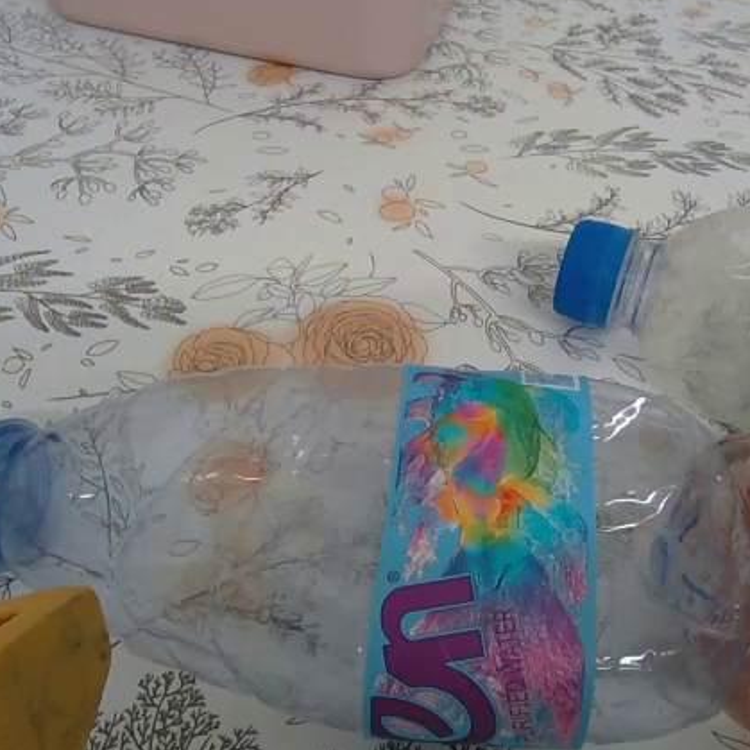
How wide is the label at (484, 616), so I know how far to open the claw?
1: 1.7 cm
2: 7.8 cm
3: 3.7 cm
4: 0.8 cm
3: 3.7 cm
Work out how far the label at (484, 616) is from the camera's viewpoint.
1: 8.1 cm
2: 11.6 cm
2: 11.6 cm
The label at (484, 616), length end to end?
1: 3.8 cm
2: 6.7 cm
2: 6.7 cm
